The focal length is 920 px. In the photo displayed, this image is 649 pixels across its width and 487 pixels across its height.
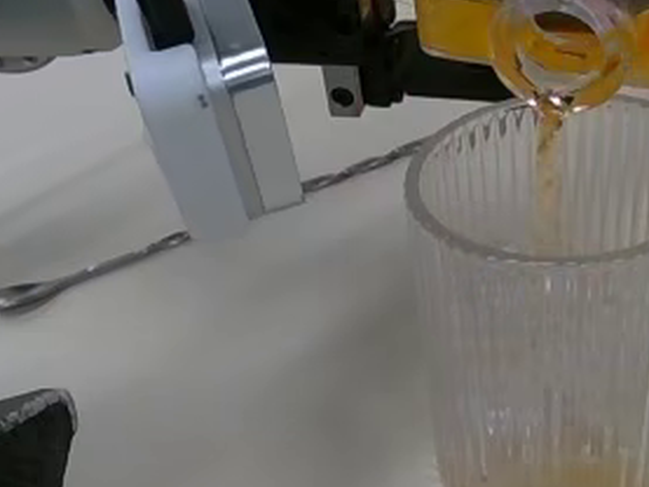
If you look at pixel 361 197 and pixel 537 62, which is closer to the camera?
pixel 537 62

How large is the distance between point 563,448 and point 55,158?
0.303 m

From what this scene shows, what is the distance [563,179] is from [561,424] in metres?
0.063

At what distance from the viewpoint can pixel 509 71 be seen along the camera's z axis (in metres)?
0.214

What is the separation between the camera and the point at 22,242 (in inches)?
15.00

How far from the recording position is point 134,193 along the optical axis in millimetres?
400

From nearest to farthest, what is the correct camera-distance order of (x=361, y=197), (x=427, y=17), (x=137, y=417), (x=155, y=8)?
(x=155, y=8), (x=427, y=17), (x=137, y=417), (x=361, y=197)

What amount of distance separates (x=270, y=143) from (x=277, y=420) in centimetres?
11.4

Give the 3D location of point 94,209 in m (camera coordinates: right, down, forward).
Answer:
(-0.098, -0.014, 0.394)

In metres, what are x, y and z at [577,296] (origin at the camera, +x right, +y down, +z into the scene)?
(0.049, 0.010, 0.182)

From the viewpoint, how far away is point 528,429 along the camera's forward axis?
0.210m

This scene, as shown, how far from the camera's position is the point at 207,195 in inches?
7.60

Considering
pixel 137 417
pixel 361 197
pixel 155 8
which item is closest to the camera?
pixel 155 8

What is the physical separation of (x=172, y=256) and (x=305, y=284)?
0.196 ft

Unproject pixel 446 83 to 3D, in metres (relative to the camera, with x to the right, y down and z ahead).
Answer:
(0.031, -0.040, 0.240)

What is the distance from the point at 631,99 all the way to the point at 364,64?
63 millimetres

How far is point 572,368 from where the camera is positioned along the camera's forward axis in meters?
0.195

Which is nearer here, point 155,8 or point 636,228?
point 155,8

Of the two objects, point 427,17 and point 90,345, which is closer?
point 427,17

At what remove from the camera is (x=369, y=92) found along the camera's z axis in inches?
9.29

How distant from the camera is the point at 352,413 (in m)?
0.275

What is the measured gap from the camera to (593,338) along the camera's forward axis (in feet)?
0.619
